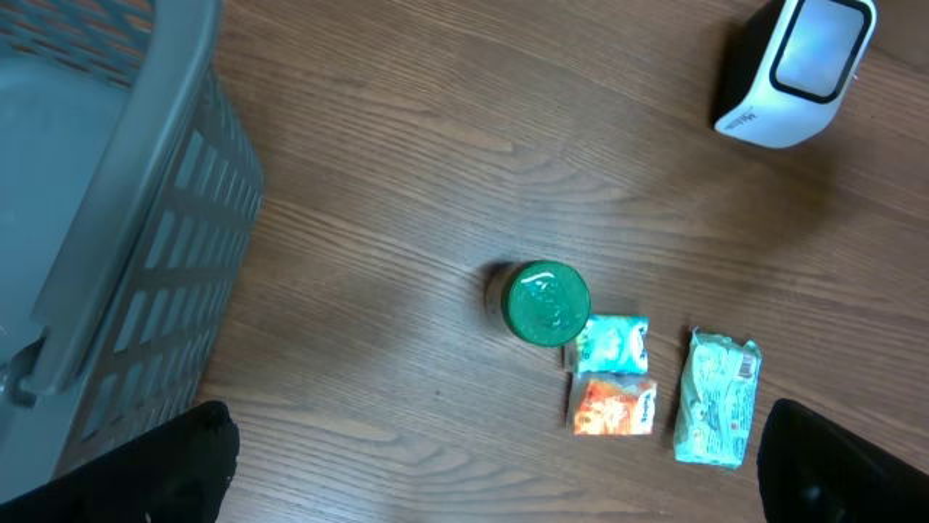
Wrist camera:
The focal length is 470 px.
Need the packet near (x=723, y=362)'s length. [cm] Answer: About 11.8 cm.
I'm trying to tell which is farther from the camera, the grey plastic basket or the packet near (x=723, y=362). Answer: The packet.
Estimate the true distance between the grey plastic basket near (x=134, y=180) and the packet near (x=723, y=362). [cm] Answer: About 47.5 cm.
